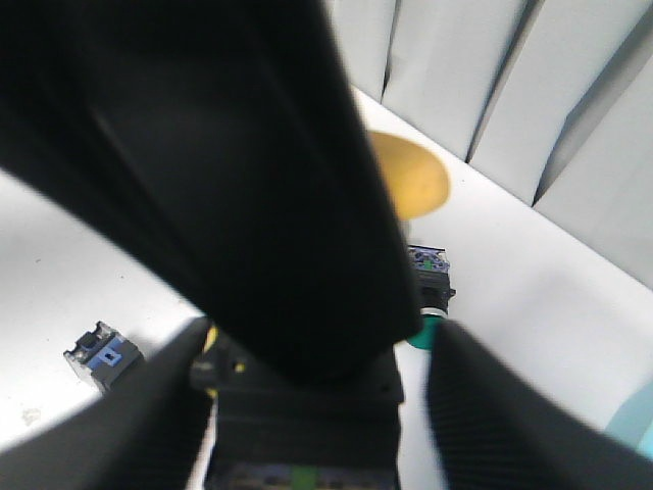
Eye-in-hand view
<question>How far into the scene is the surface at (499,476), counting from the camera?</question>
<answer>~10 centimeters</answer>
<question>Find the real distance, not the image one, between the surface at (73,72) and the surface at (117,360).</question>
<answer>~30 centimeters</answer>
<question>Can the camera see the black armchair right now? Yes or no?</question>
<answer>no</answer>
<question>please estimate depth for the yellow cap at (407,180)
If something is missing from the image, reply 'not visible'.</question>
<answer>~10 centimeters</answer>
